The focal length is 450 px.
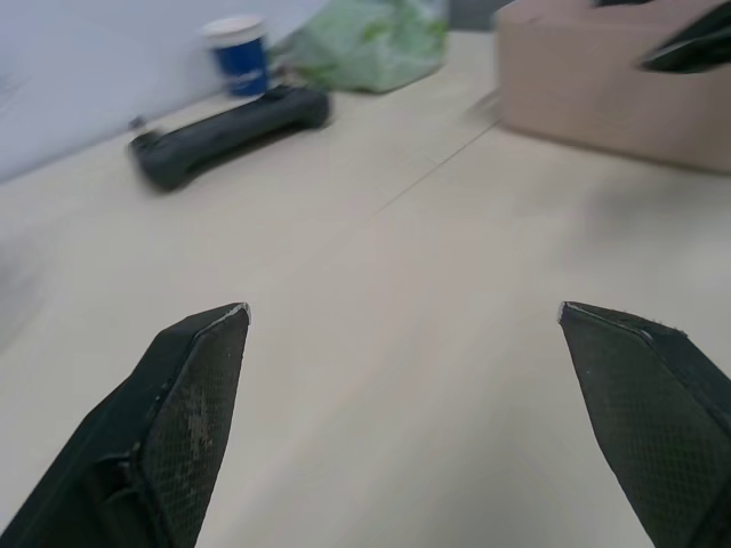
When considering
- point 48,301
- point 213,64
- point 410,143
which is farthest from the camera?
point 213,64

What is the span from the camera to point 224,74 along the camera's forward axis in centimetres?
57.8

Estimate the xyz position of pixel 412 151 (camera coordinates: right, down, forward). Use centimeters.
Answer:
(4.6, -11.5, 43.2)

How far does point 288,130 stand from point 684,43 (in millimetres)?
401

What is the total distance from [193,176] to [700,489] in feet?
1.561

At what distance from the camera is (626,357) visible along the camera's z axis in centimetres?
7.6

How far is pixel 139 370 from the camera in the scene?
0.066 meters

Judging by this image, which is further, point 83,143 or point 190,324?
point 83,143

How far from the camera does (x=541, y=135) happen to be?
40.9cm

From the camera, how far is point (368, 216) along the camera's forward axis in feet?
1.159

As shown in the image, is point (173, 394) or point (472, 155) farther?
point (472, 155)

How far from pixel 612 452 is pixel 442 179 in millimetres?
320

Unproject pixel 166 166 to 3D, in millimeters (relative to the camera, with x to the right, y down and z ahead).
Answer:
(-184, -98, 416)

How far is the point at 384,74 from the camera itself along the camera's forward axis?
538mm

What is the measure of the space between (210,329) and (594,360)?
0.073 m

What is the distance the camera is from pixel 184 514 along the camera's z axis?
0.212ft

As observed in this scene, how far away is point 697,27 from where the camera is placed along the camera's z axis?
20.3 centimetres
